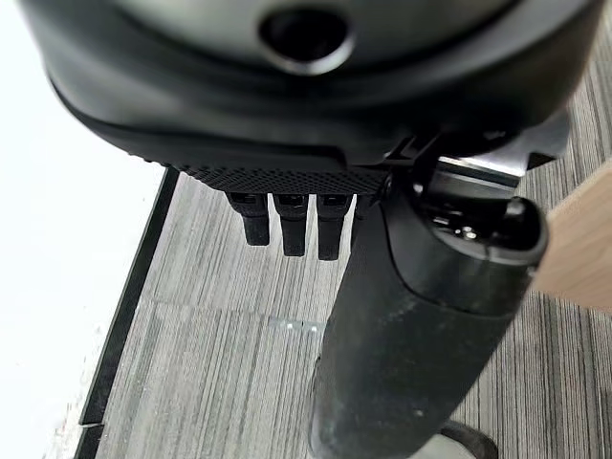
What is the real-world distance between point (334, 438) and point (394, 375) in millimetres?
37

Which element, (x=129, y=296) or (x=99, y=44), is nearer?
(x=99, y=44)

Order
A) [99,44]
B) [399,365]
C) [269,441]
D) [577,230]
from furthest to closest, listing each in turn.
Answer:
[269,441]
[577,230]
[399,365]
[99,44]

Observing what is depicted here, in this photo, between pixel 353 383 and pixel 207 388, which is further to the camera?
pixel 207 388

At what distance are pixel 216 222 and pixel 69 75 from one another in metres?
0.440

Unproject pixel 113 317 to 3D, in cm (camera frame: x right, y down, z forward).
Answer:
(-30.9, 11.6, 43.3)

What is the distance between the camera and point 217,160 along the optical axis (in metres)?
0.063

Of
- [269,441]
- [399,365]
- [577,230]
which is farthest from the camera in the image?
[269,441]

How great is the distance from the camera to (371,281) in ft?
0.222

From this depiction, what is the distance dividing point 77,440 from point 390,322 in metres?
0.533

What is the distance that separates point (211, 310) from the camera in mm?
427

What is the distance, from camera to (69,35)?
43mm

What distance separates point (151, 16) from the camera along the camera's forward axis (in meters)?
0.041

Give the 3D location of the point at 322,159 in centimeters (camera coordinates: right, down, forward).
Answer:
(0.1, -1.7, 6.1)

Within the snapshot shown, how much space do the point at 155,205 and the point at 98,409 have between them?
12.27 inches

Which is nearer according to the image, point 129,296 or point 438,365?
point 438,365

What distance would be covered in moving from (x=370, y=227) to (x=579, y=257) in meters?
0.260

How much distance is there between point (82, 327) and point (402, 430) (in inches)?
18.90

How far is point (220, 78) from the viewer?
47 mm

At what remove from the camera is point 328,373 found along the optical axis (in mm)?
83

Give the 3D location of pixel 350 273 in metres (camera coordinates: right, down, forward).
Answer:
(0.008, 0.009, 0.080)

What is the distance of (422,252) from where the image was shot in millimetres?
55

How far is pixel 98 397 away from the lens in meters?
0.409
